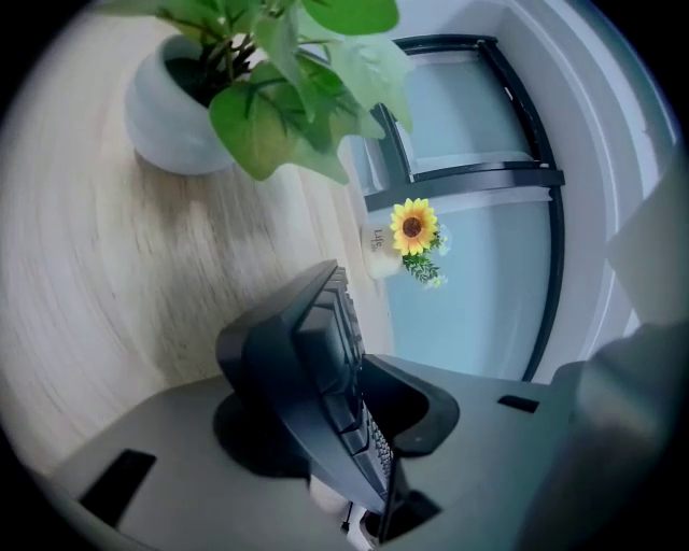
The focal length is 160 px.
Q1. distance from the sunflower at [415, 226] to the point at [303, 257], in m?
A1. approx. 0.221 metres

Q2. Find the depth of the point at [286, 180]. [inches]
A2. approx. 5.0 inches

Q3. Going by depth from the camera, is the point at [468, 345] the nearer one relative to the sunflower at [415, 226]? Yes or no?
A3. no

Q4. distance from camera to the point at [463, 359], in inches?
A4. approx. 34.3 inches

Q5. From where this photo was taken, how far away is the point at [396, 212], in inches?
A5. approx. 10.0 inches

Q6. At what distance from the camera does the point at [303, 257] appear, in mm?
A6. approx. 140 millimetres

